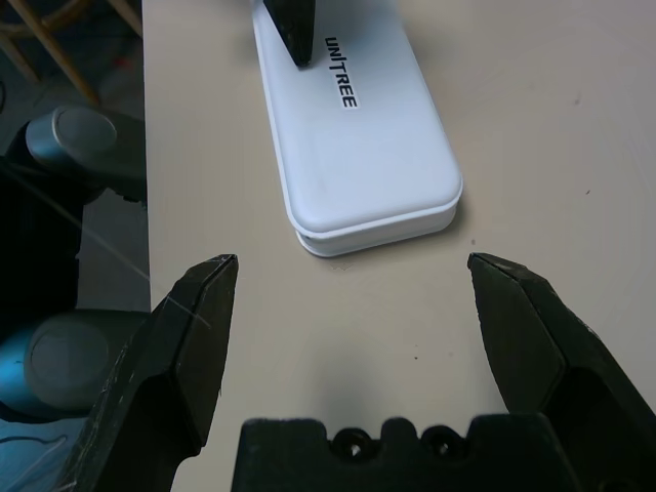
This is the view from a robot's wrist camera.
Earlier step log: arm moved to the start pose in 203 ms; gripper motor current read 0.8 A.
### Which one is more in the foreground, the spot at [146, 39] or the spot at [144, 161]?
the spot at [146, 39]

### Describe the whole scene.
A white, rounded box with dark lettering lies on a pale tabletop, with a dark pointed part touching or hovering over its top. Black gripper parts reach in from the bottom of the view. To the left, beyond the table's edge, are some dark and grey rounded machine parts and what look like wooden furniture legs.

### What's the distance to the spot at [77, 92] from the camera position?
127.0 centimeters

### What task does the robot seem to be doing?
Probably reaching for or handling a box

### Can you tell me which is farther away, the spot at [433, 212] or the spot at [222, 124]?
the spot at [222, 124]

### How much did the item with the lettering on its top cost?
The photo can't show what it cost, so I can't tell.

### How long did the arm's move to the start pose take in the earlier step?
The move to the start pose took 203 ms.

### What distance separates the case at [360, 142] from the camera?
20.0 centimeters

